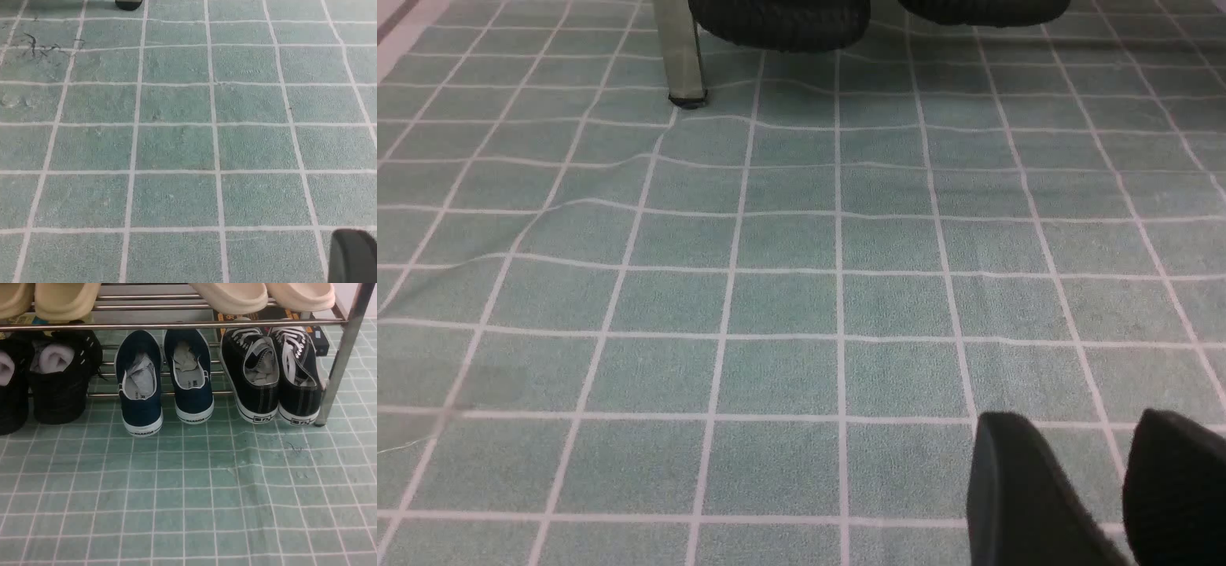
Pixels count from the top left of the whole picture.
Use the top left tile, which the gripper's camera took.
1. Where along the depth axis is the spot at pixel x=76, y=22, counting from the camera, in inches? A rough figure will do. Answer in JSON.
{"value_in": 15}
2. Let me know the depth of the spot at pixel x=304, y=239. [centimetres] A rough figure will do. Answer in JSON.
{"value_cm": 25}
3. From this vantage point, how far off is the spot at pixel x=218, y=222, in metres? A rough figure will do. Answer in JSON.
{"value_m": 0.25}
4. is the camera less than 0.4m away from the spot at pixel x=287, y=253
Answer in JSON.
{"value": true}
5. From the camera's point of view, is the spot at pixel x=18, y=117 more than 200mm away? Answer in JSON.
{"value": true}
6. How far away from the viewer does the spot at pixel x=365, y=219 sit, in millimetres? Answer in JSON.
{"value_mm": 258}
